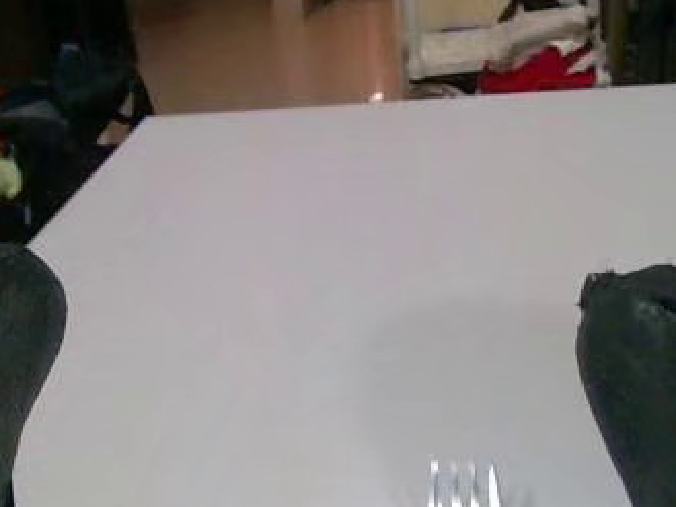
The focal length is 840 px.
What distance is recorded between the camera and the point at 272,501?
0.287 meters

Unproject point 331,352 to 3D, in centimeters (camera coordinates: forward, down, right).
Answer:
(36.4, 4.2, -0.3)

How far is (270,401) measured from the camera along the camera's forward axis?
0.338 m

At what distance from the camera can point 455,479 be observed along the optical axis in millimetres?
286

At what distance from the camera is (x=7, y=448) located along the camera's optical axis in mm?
81

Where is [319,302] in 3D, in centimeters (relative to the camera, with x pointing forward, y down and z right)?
(40.3, 2.3, -1.0)

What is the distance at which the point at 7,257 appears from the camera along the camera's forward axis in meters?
0.085

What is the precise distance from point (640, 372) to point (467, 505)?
0.656 feet

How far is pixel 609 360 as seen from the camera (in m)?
0.094

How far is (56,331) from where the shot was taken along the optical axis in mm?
95

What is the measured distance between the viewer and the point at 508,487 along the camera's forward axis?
11.08 inches

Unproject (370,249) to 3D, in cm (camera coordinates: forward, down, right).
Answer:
(44.5, -0.2, 1.6)

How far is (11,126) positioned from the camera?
45.74 inches
